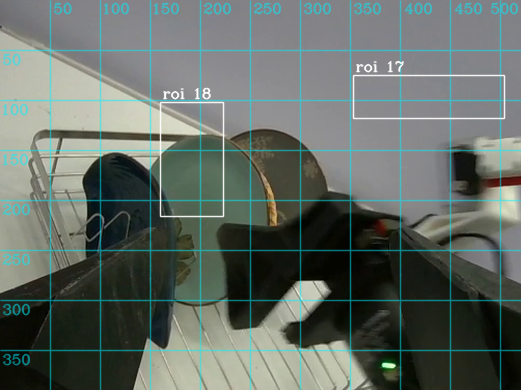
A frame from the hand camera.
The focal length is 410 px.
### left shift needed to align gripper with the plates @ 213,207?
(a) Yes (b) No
(a)

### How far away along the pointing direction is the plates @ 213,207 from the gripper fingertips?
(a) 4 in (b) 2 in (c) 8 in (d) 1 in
(c)

